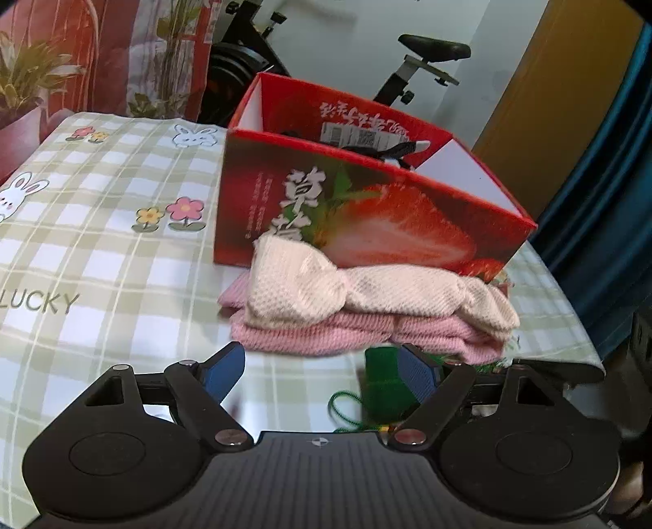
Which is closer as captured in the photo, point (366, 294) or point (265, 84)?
point (366, 294)

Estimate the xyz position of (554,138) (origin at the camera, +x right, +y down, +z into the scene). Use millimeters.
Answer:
(646, -381, 599)

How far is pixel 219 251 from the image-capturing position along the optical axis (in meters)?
0.255

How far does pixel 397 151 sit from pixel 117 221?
324mm

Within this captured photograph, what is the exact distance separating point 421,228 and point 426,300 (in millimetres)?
61

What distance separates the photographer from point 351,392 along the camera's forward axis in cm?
22.3

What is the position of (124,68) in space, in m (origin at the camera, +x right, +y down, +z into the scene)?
(-0.436, -0.459, 0.448)

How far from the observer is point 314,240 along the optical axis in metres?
0.252

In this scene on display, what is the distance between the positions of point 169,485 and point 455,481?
5.3 centimetres

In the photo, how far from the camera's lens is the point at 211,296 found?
0.240 m

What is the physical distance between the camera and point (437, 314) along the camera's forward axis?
254mm

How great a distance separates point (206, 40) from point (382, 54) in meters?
0.721

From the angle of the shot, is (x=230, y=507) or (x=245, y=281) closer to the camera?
(x=230, y=507)

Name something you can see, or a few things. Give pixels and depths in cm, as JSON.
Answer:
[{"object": "checked tablecloth", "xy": [102, 252], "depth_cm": 22.8}, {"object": "exercise bike", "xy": [428, 61], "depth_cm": 78.4}]

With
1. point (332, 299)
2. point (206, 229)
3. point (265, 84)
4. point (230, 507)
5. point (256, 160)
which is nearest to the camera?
point (230, 507)

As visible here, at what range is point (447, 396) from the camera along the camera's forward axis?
7.7cm

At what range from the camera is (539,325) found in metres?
0.362

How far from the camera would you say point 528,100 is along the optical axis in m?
0.555
